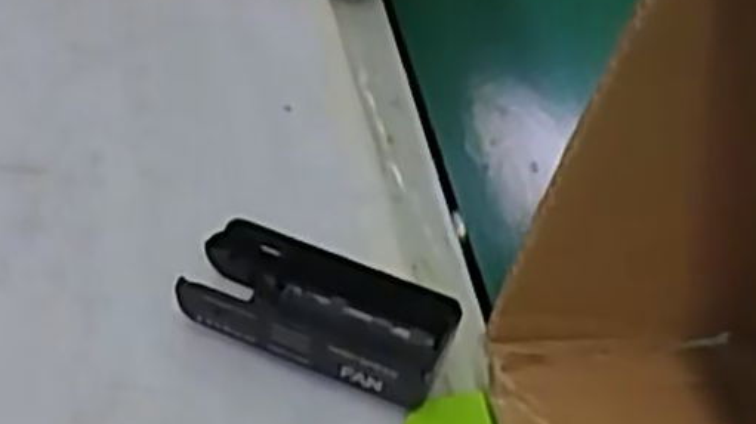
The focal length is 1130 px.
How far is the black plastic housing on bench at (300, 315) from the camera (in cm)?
45.8
